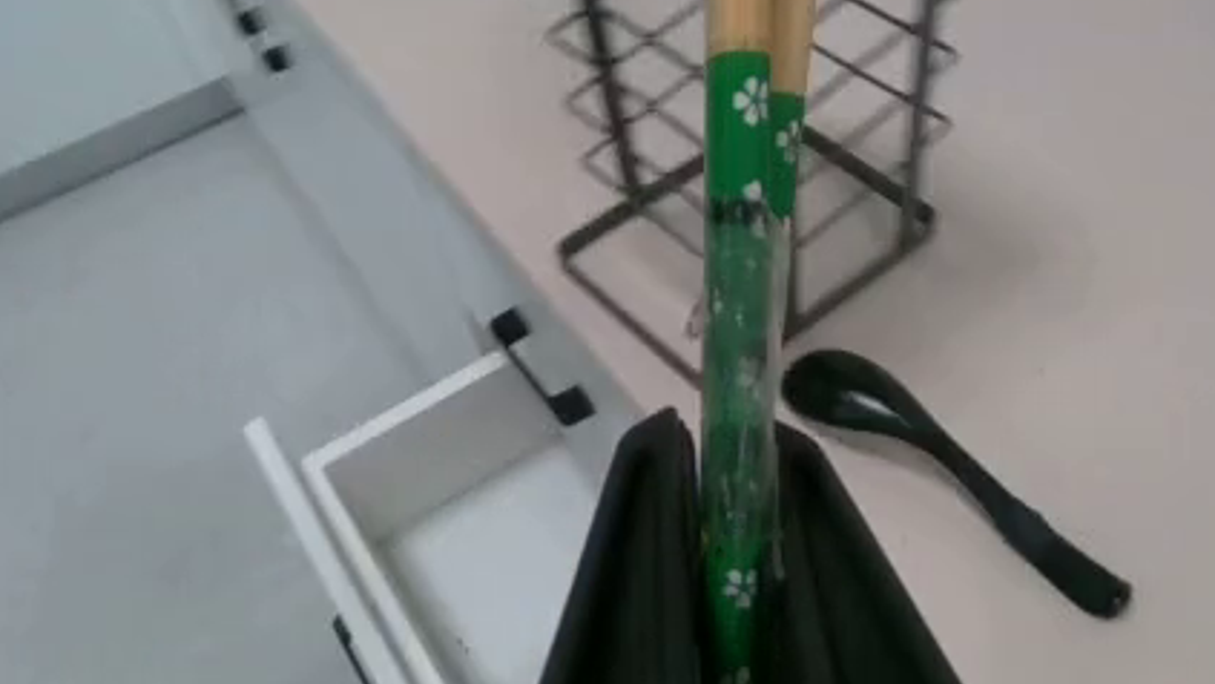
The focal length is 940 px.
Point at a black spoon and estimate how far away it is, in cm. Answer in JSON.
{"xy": [845, 395], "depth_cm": 39.7}
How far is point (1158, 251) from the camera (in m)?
0.452
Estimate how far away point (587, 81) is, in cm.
54.9
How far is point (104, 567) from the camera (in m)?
1.329
